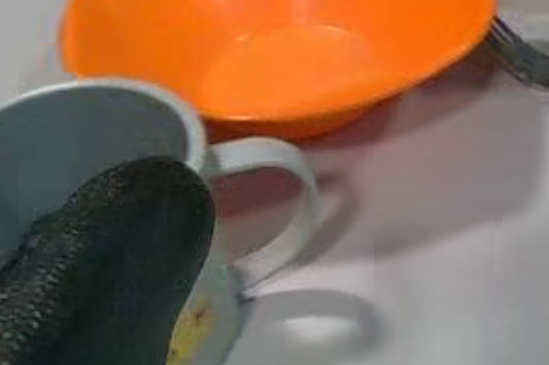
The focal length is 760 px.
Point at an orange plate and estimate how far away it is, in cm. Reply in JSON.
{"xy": [286, 15], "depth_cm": 39.2}
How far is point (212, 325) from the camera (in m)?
0.233
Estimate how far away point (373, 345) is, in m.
0.251
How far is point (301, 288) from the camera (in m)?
0.271
